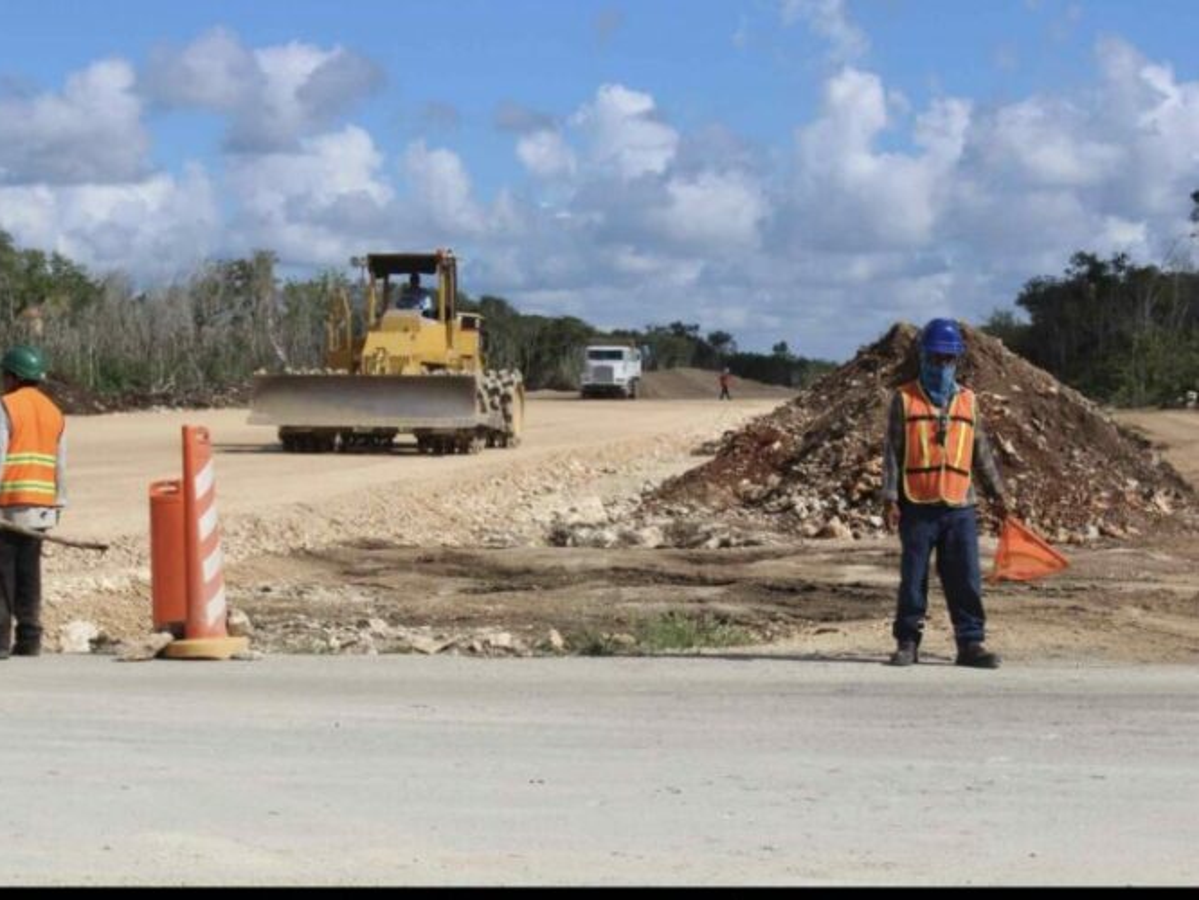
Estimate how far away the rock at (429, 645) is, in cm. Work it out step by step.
Edges: (408, 641), (448, 644)
Real size ~ 25.9 cm
Size in pixels = sqrt((448 - 408)**2 + (644 - 641)**2) = 40 px
Focal length ~ 1950 px
Distance from the camera = focal length * real size / size in pixels = 1950 * 25.9 / 40 = 1262.6 cm
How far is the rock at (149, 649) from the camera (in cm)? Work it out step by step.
Edges: (122, 651), (172, 640)
Real size ~ 32.4 cm
Size in pixels = sqrt((172 - 122)**2 + (651 - 640)**2) = 51 px
Distance from the camera = focal length * real size / size in pixels = 1950 * 32.4 / 51 = 1238.8 cm
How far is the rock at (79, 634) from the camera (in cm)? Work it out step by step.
Edges: (58, 636), (100, 636)
Real size ~ 28.1 cm
Size in pixels = 100 - 58 = 42 px
Distance from the camera = focal length * real size / size in pixels = 1950 * 28.1 / 42 = 1304.6 cm
